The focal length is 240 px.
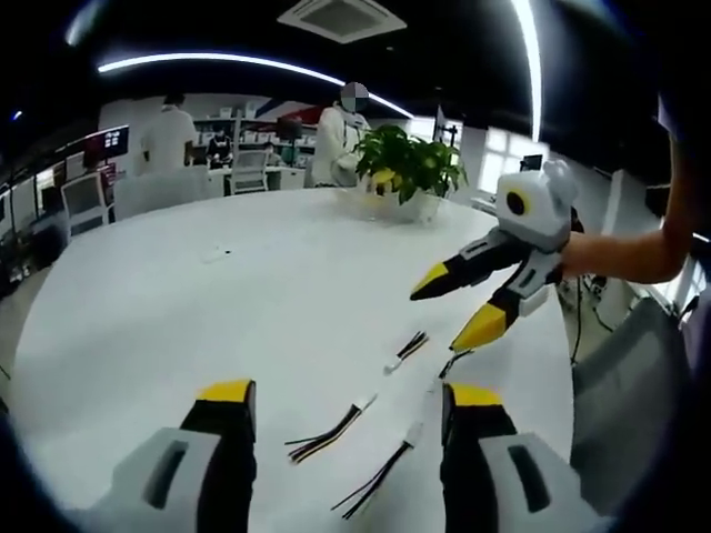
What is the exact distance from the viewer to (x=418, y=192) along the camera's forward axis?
2.218ft

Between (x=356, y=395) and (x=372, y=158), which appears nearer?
(x=356, y=395)

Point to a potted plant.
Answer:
(409, 167)

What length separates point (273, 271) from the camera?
355 millimetres

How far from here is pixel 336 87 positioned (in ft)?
13.867

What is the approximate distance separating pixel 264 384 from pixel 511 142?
609.1 cm

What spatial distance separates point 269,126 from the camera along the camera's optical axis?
15.106 ft

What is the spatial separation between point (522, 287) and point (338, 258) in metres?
0.324

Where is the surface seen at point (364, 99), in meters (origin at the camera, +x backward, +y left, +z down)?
(-1.307, -0.078, -1.238)

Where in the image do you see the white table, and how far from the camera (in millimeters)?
(221, 300), 270 millimeters

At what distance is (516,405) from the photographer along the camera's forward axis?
17.2 centimetres

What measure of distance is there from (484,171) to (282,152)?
450.9cm

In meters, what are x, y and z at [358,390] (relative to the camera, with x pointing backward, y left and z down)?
(-0.189, -0.004, 0.100)

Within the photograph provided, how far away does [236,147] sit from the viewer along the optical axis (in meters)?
4.490

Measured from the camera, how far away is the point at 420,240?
1.979 feet

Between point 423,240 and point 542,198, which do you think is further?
point 423,240

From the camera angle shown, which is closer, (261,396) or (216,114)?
(261,396)

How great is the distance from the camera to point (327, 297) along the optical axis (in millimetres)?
314

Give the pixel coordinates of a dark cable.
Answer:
(453, 362)

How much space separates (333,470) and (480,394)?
0.368ft
